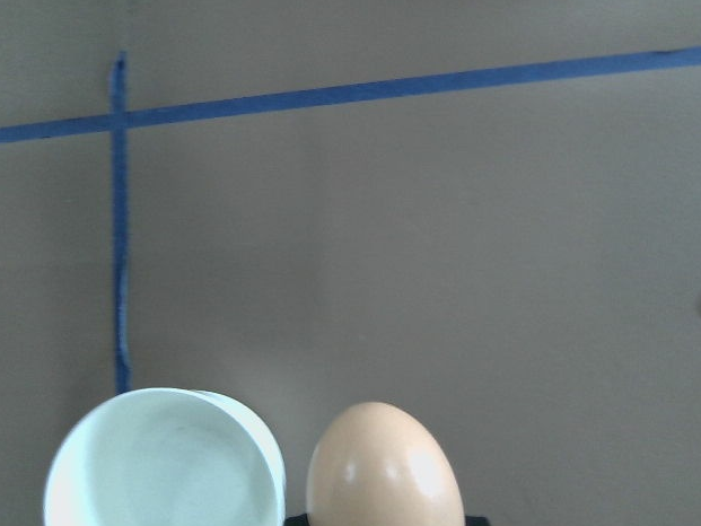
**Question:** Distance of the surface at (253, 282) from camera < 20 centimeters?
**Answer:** no

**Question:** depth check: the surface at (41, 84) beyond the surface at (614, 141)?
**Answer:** yes

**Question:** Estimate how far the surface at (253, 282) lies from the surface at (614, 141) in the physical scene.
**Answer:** 21.1 centimeters

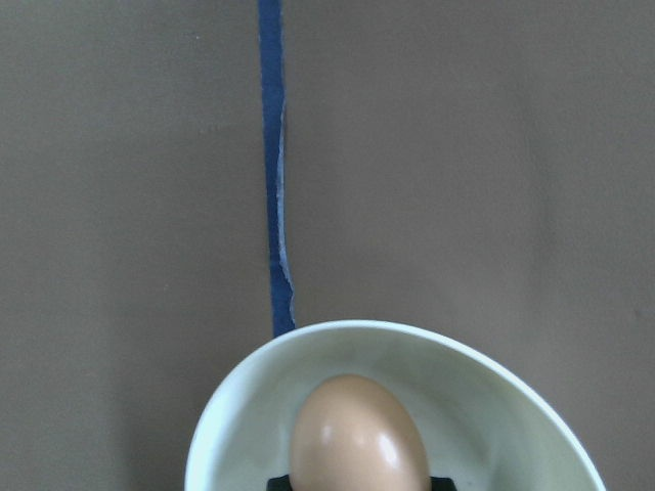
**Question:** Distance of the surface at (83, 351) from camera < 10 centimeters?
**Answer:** no

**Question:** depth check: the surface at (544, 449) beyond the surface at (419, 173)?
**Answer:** no

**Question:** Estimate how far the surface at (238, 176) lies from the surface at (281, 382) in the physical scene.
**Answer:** 8.3 centimeters

